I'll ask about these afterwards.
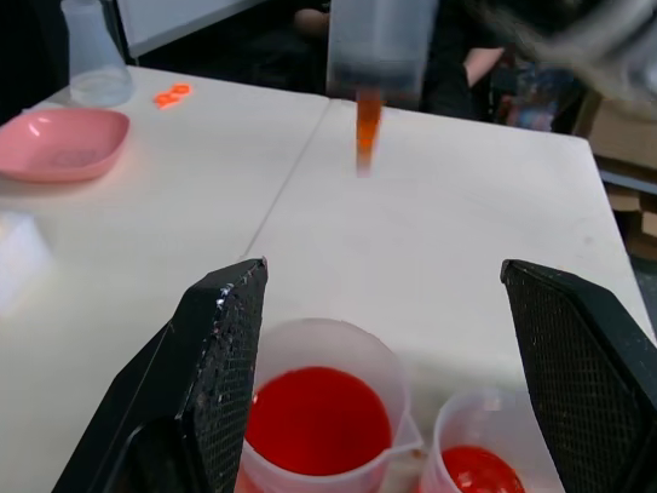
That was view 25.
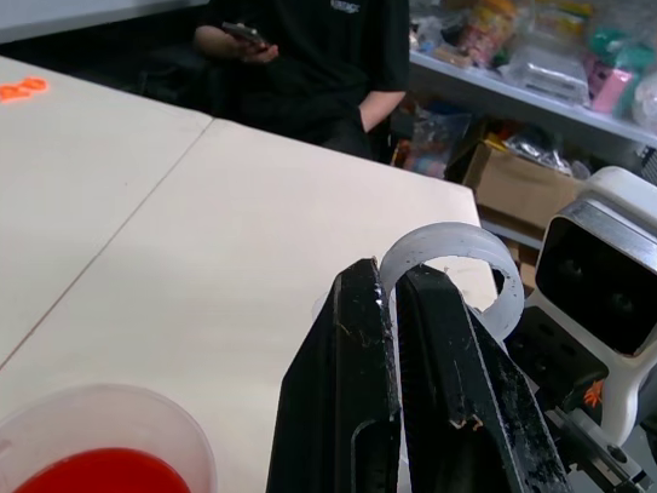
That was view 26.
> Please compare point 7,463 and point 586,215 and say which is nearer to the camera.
point 586,215
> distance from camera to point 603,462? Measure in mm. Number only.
155
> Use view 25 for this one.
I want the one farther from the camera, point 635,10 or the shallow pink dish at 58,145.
shallow pink dish at 58,145
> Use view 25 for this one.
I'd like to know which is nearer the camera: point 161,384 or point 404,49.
point 161,384
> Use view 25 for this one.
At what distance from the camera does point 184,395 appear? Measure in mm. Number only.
61
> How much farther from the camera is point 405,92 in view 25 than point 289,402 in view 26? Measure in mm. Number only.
112
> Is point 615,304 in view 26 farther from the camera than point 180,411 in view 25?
Yes.
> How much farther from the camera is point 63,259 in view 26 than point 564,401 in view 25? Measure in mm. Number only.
336
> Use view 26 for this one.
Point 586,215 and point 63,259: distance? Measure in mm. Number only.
409
